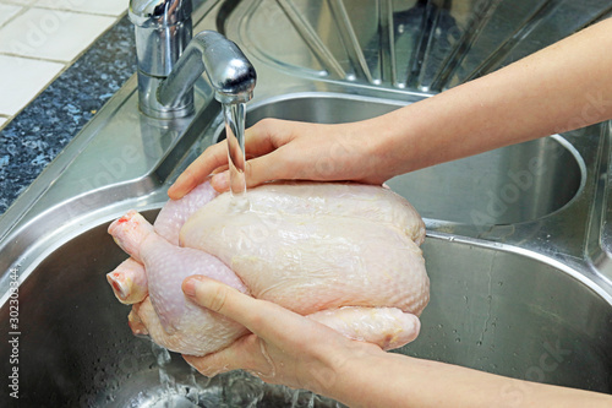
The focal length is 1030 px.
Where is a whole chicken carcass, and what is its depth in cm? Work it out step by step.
Location: (278, 261)
Opposite edges: (107, 276), (422, 259)
Apparent size = √((422 - 107)² + (276 - 259)²) = 315 px
Physical size ≈ 27.0 cm
Depth = focal length × physical size / apparent size = 1030 × 27.0 / 315 = 88.3 cm
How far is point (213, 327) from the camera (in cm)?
86.5
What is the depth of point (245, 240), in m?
0.876
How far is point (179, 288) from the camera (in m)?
0.860
